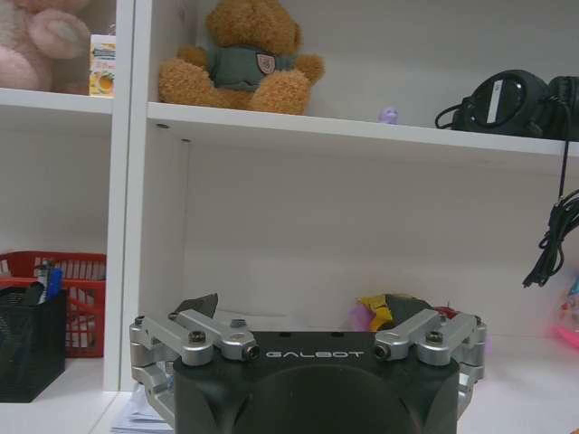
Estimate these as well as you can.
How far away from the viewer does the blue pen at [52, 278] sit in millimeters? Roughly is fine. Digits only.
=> 424
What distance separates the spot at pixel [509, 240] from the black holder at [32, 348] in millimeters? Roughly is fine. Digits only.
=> 784
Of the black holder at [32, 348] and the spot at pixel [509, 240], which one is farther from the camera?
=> spot at pixel [509, 240]
